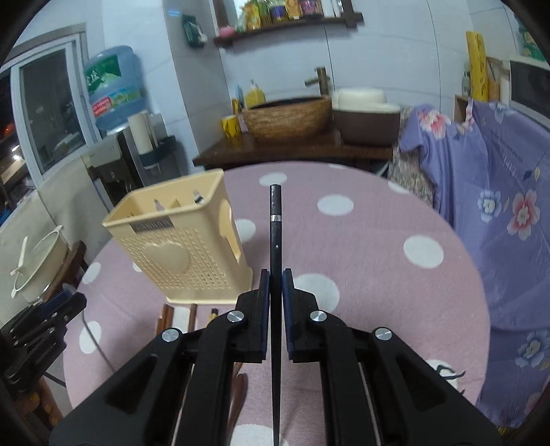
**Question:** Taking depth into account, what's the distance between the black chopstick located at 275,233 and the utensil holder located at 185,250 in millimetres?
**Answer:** 123 mm

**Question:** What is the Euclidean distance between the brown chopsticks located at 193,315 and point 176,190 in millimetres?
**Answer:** 162 mm

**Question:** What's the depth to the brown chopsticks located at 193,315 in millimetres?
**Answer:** 246 mm

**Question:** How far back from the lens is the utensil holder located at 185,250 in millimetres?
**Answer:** 196 mm

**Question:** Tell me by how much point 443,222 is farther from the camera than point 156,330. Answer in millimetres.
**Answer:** 64 mm

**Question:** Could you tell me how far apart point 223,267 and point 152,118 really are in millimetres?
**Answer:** 917 mm

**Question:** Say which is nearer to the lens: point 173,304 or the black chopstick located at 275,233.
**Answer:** the black chopstick located at 275,233

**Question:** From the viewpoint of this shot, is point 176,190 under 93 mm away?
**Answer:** no

